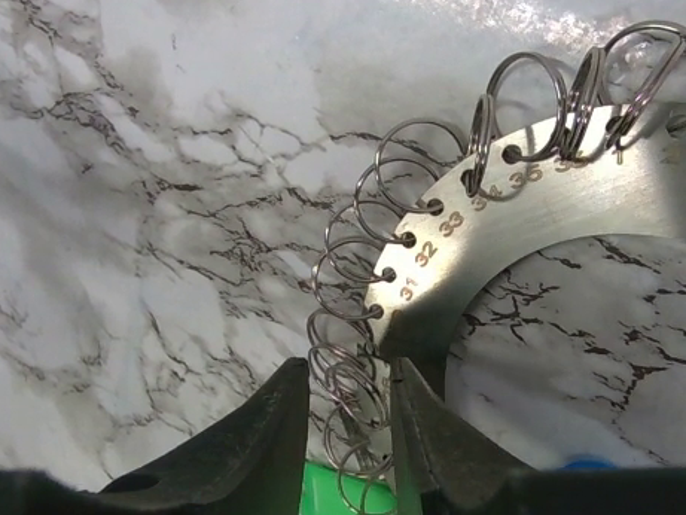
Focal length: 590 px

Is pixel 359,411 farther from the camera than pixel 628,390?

yes

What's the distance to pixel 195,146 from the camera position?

19.1 cm

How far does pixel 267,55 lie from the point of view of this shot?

16.8 cm

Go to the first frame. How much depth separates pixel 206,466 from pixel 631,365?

5.1 cm

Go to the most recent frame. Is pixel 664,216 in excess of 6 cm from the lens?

yes

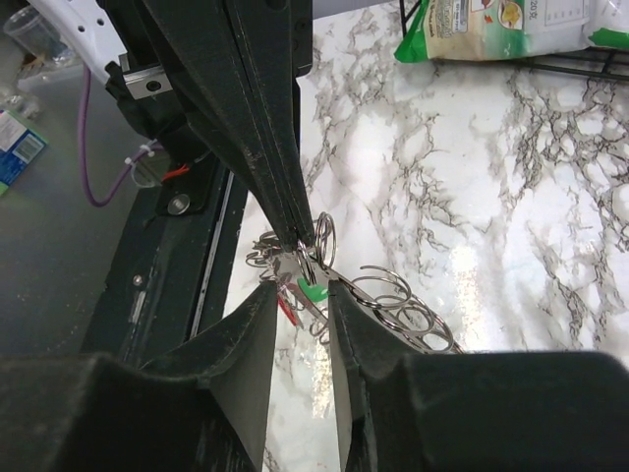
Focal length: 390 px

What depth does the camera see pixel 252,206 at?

44.2 cm

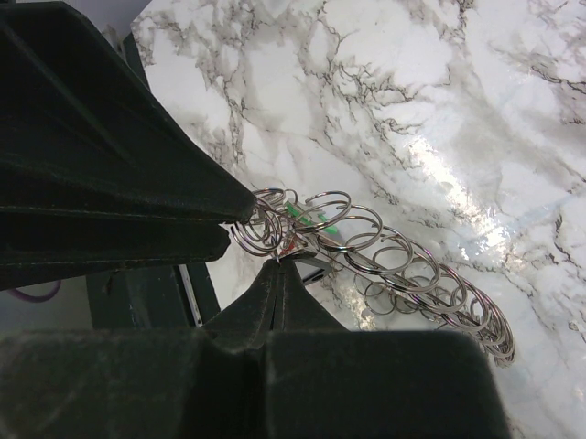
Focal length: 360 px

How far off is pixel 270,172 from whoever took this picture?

32.1 cm

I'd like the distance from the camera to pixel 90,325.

39.1 cm

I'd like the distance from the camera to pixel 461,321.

21.7 cm

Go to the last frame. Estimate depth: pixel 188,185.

10.4 cm

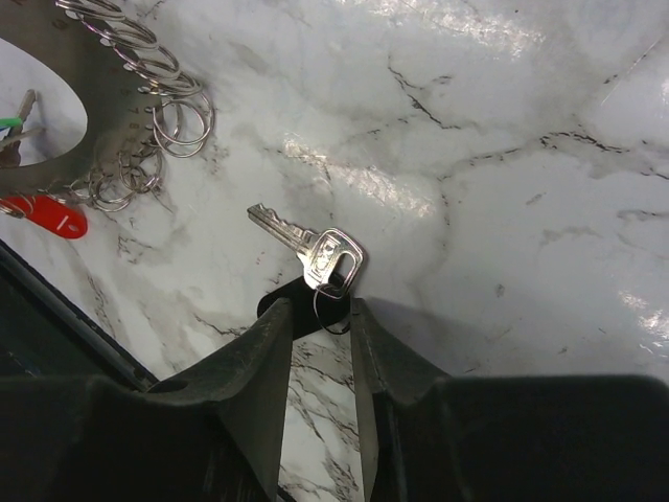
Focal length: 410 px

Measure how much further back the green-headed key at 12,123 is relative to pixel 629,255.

10.8 cm

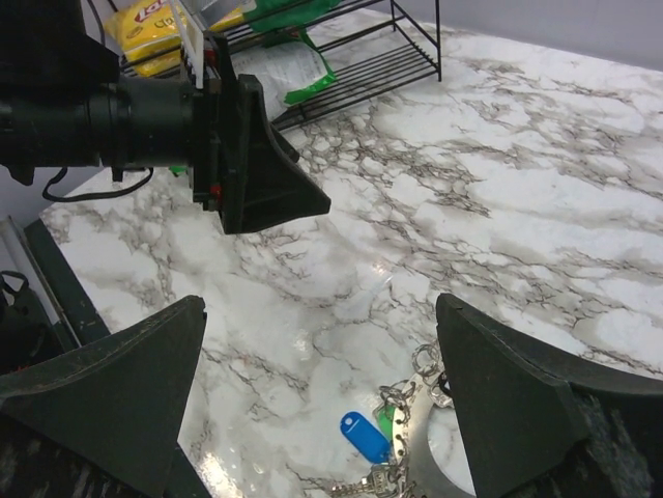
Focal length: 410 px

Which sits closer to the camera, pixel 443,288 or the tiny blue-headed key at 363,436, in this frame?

the tiny blue-headed key at 363,436

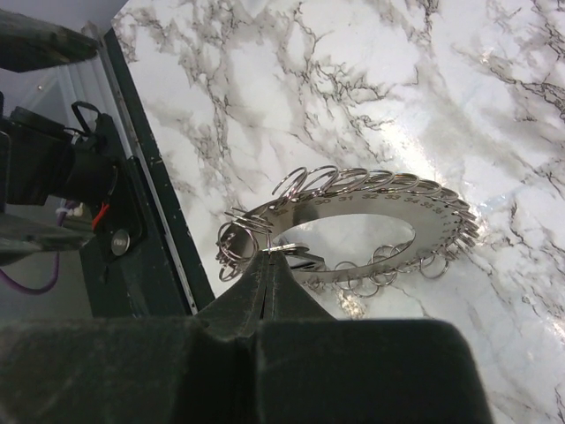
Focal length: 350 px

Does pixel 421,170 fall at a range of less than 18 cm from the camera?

no

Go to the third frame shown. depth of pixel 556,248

20.4 cm

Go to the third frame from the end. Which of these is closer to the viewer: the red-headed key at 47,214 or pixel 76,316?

the red-headed key at 47,214

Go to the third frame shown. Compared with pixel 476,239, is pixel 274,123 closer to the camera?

no

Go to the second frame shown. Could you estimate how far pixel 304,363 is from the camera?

33.5 cm

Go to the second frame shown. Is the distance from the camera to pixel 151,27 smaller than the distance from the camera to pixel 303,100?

yes

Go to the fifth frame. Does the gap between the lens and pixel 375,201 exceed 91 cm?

no

